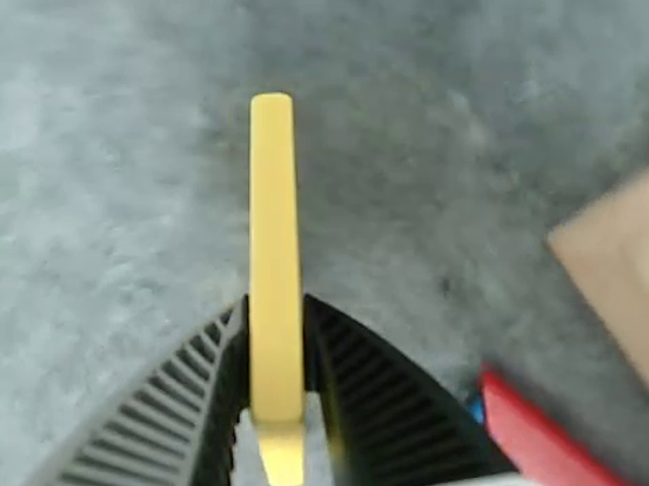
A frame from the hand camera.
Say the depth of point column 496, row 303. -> approximately 0.188 m
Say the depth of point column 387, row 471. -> approximately 0.083 m
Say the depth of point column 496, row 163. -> approximately 0.181 m
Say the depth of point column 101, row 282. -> approximately 0.206 m
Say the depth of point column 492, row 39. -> approximately 0.175 m
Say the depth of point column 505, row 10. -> approximately 0.173 m
